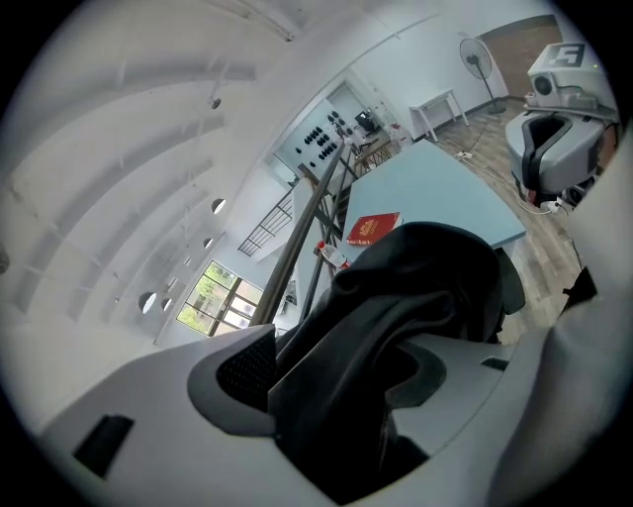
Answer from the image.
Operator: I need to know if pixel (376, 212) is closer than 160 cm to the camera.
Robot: yes
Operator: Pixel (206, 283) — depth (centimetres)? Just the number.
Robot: 575.1
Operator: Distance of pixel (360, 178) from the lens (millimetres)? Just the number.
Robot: 1387
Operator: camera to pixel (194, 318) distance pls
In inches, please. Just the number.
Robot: 188.1
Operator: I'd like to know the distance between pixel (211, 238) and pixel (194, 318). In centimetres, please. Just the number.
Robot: 347.6
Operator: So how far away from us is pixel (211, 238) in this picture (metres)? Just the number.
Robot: 5.718
